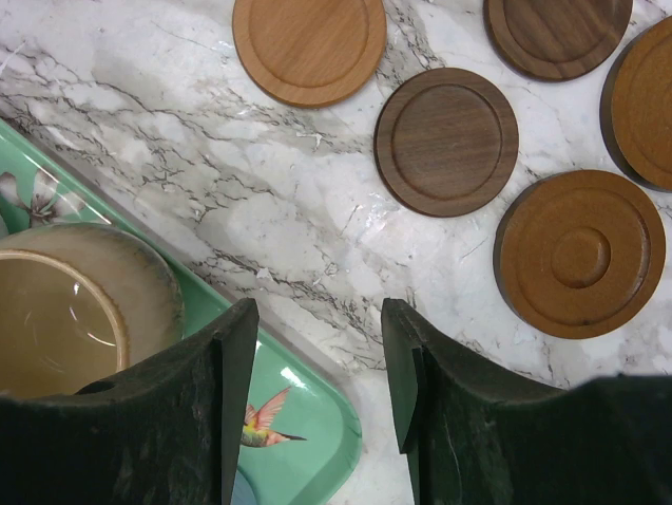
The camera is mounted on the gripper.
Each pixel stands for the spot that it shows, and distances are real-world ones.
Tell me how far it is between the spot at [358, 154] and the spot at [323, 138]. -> 0.024 m or so.
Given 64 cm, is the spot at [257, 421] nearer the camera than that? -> yep
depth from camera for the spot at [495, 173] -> Close to 0.256 m.
